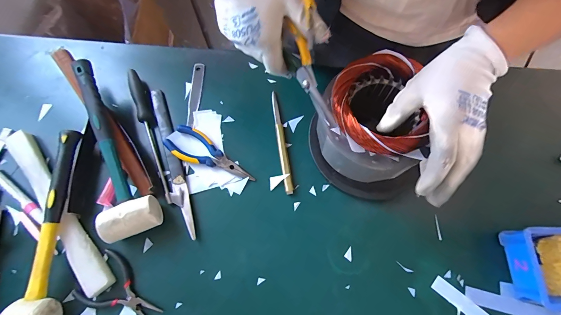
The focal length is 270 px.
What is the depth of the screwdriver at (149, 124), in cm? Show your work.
Edge pixels: (133, 69), (169, 204)
Physical span parallel to the image plane ≈ 22.9 cm
Span in pixels = √((169 − 133)² + (204 − 69)²) = 140 px
Distance = focal length × physical span / span in pixels = 270 × 22.9 / 140 = 44.2 cm
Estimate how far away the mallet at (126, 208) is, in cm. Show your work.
Edge pixels: (71, 64), (152, 228)
Physical span parallel to the image plane ≈ 28.1 cm
Span in pixels = √((152 − 71)² + (228 − 64)²) = 183 px
Distance = focal length × physical span / span in pixels = 270 × 28.1 / 183 = 41.5 cm
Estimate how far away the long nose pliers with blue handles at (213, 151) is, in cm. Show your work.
Edge pixels: (176, 128), (255, 180)
Physical span parallel to the image plane ≈ 15.2 cm
Span in pixels = √((255 − 176)² + (180 − 128)²) = 95 px
Distance = focal length × physical span / span in pixels = 270 × 15.2 / 95 = 43.2 cm
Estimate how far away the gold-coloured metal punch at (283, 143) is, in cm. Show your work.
Edge pixels: (272, 91), (290, 194)
Physical span parallel to the image plane ≈ 17.4 cm
Span in pixels = √((290 − 272)² + (194 − 91)²) = 105 px
Distance = focal length × physical span / span in pixels = 270 × 17.4 / 105 = 44.7 cm
